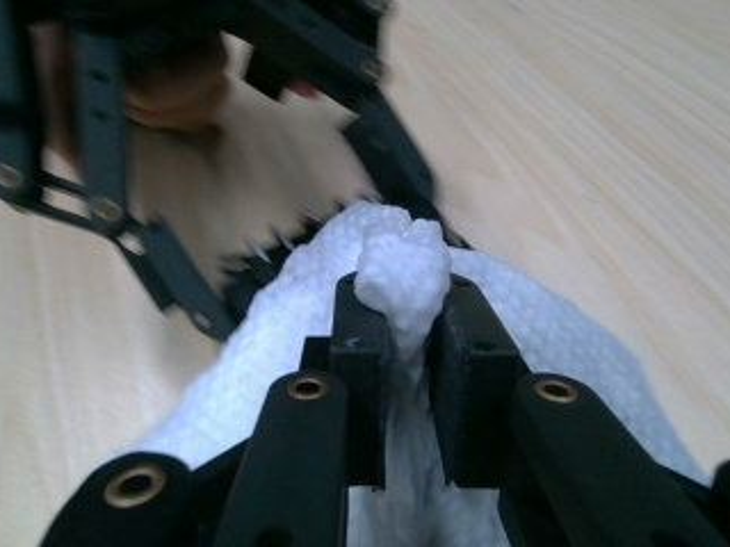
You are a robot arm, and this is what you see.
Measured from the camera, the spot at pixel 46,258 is 7.2 in away.
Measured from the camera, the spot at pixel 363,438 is 2.9 in away.
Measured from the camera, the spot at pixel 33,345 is 6.4 in away.
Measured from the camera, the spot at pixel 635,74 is 9.5 in away.
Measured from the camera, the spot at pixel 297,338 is 3.5 in away.
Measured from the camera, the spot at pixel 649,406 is 3.4 in away.
